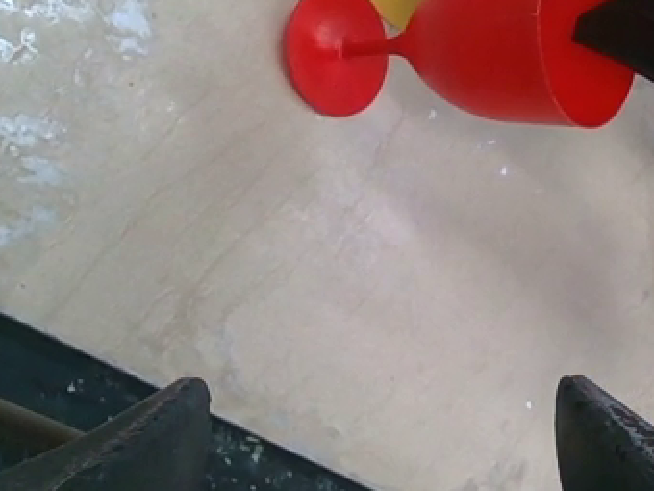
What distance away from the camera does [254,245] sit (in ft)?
1.337

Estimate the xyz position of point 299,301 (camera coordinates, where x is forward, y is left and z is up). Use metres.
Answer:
(0.420, 0.015, -0.031)

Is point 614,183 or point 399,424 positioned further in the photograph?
point 614,183

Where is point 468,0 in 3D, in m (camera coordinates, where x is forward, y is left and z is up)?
(0.310, -0.059, 0.102)

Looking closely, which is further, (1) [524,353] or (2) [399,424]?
(1) [524,353]

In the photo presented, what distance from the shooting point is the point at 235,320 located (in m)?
0.398

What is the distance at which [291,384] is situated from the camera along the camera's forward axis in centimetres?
41.3

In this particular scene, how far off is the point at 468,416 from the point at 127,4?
0.313 meters

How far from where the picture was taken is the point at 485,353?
493 mm

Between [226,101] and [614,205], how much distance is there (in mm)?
335

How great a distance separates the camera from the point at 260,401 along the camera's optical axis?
1.321 feet

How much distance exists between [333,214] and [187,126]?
0.096 m

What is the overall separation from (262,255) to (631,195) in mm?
342

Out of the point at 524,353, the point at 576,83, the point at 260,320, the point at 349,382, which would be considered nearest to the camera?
the point at 576,83

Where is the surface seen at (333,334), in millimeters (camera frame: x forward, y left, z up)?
(430, -4, -51)

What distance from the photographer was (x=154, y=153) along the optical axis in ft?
1.252

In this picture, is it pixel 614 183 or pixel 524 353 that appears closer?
pixel 524 353

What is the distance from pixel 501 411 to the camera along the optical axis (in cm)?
49.7

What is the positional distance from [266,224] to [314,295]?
49mm

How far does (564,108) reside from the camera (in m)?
0.322

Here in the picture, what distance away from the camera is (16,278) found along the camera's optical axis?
34.5 centimetres

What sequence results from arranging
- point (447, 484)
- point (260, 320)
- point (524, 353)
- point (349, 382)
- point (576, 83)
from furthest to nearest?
point (524, 353) > point (447, 484) > point (349, 382) > point (260, 320) > point (576, 83)

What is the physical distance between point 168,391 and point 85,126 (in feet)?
0.841
